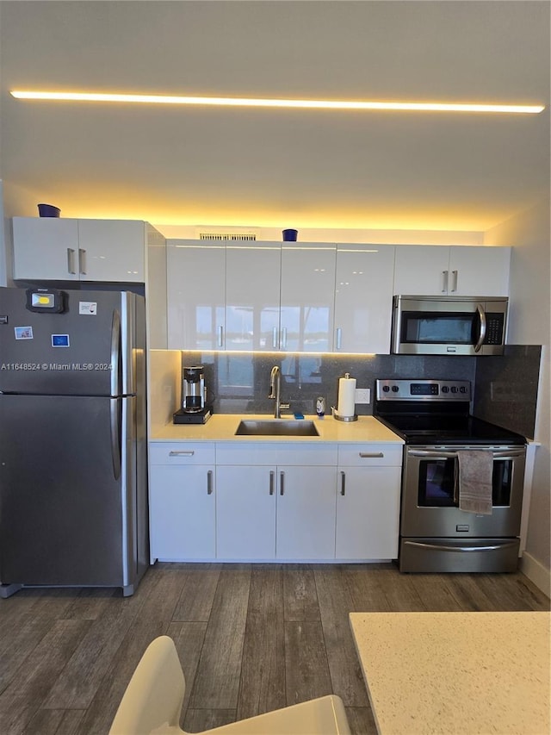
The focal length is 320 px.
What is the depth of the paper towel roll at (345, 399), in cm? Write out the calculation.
Edge pixels: (347, 373), (345, 420)
Real size: about 37.9 cm
Apparent size = sqrt((347 - 345)^2 + (420 - 373)^2) = 47 px
Depth = focal length * real size / apparent size = 320 * 37.9 / 47 = 258.0 cm
